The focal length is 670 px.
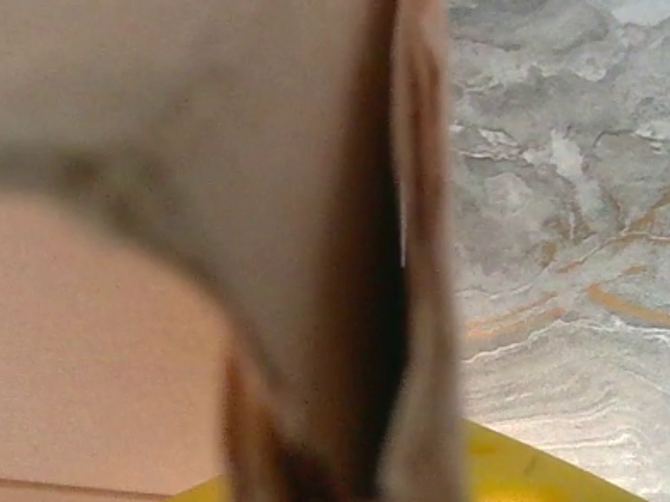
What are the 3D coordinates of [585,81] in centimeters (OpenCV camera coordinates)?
(4.6, -3.1, 11.7)

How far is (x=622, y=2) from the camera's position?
0.109m

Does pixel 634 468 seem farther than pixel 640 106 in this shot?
Yes

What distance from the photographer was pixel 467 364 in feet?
0.487

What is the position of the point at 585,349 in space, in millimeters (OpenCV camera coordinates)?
(51, 20, 133)

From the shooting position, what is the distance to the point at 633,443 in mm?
134

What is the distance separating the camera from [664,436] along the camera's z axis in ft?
0.428

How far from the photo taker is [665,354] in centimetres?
12.5

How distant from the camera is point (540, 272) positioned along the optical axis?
13.3cm

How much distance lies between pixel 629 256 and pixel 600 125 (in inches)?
1.01

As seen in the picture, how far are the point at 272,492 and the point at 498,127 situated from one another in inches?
3.25

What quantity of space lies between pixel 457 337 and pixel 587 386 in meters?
0.029

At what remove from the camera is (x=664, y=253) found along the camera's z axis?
11.9 cm

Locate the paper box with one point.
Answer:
(335, 217)

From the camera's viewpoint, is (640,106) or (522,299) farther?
(522,299)

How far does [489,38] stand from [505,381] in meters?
0.073

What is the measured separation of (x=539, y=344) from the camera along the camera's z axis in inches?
5.43
